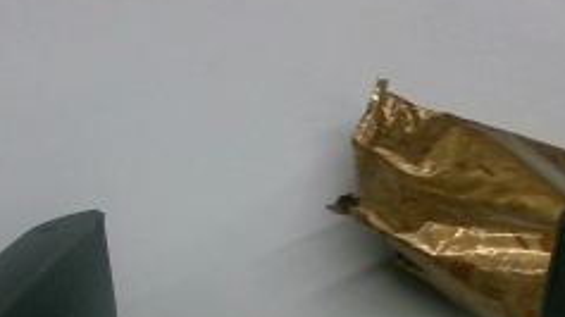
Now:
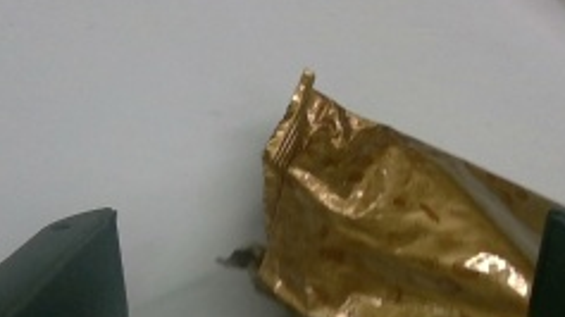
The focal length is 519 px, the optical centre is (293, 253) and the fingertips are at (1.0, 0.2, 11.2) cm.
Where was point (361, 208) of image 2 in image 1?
[431, 170]
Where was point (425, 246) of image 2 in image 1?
[483, 193]
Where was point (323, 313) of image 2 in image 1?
[406, 235]
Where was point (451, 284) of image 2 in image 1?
[505, 215]
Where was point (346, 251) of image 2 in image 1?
[421, 198]
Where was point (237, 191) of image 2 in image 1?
[332, 174]
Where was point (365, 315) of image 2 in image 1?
[438, 235]
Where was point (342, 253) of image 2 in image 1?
[417, 200]
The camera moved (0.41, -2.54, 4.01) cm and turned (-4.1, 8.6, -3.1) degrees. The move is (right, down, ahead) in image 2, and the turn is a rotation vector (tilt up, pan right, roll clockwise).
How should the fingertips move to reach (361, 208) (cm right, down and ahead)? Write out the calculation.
Same point in image 1: (431, 170)
Lens distortion: small
Corrected for the turn = (431, 170) rotated by (4.1, -8.6, 3.1) degrees = (357, 140)
Shift in y = 140 − 208 = -68 px
Pixels from centre = 140 − 253 = -113 px
Depth = (focal length × move down − pixels from centre × move ahead) ÷ shift = (519 × (-2.54) − (-113) × 4.01) ÷ (-68) = (-1318.26 − (-453.13)) ÷ (-68) = -865.13 ÷ (-68) = 12.7 cm
Right of the camera = (x − centre x) × depth ÷ focal length = (361 − 293) × 12.7 ÷ 519 = 1.7 cm
Down from the camera = (y − centre y) × depth ÷ focal length = (208 − 253) × 12.7 ÷ 519 = -1.1 cm
Offset = (right, down, depth) − fingertips = (1.7, -1.1, 12.7) − (1.0, 0.2, 11.2) = (0.7, -1.3, 1.5) cm
Between the fingers? no
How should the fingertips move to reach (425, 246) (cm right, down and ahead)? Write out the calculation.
Same point in image 1: (483, 193)
Lens distortion: small
Corrected for the turn = (483, 193) rotated by (4.1, -8.6, 3.1) degrees = (404, 166)
Shift in y = 166 − 246 = -80 px
Pixels from centre = 166 − 253 = -87 px
Depth = (focal length × move down − pixels from centre × move ahead) ÷ shift = (519 × (-2.54) − (-87) × 4.01) ÷ (-80) = (-1318.26 − (-348.87)) ÷ (-80) = -969.39 ÷ (-80) = 12.1 cm
Right of the camera = (x − centre x) × depth ÷ focal length = (425 − 293) × 12.1 ÷ 519 = 3.1 cm
Down from the camera = (y − centre y) × depth ÷ focal length = (246 − 253) × 12.1 ÷ 519 = -0.2 cm
Offset = (right, down, depth) − fingertips = (3.1, -0.2, 12.1) − (1.0, 0.2, 11.2) = (2.1, -0.4, 0.9) cm
Between the fingers? maybe
